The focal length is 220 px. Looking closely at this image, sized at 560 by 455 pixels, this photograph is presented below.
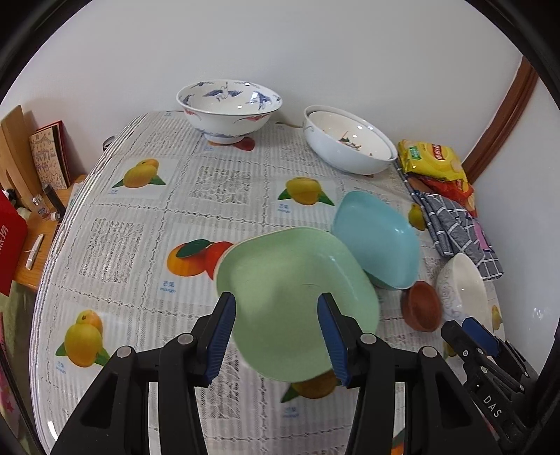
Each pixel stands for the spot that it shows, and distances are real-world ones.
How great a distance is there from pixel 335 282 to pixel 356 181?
0.696 ft

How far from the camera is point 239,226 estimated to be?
0.842 ft

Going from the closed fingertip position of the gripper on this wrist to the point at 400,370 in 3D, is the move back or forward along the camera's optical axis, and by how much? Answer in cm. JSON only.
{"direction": "back", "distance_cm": 7.3}

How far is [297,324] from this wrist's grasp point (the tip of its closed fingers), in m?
0.087

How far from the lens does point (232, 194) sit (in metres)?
0.279

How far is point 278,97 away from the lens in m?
0.322

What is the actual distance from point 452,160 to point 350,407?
0.549 meters

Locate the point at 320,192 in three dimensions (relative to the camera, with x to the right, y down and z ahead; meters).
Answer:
(0.065, -0.076, 0.310)

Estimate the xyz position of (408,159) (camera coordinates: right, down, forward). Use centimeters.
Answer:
(30.2, -19.4, 39.9)

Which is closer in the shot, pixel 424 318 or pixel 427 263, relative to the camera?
pixel 424 318

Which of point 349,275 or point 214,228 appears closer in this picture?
point 349,275

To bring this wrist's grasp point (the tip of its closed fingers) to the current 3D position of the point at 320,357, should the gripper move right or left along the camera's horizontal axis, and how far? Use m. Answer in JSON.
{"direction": "right", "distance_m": 0.041}

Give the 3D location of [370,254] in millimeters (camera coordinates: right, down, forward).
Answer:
(129, 15, 276)

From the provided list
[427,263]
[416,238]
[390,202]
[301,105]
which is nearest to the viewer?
[416,238]

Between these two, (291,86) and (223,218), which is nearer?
(223,218)

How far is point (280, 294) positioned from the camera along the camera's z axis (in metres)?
0.215

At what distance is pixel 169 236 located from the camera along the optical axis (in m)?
0.227

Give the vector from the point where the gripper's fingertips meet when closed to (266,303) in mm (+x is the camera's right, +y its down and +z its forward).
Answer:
(-9, 24, 76)

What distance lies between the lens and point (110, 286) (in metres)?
0.178

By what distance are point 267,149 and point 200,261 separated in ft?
0.777

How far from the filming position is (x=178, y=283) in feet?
0.665

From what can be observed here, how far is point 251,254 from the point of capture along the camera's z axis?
21.9 cm

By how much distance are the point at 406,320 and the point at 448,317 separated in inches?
3.34

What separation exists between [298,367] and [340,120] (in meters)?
0.467

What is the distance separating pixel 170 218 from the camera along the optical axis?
23.8 centimetres

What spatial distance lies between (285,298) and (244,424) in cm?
13.5

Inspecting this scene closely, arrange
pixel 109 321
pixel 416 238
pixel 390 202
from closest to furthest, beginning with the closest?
1. pixel 109 321
2. pixel 416 238
3. pixel 390 202
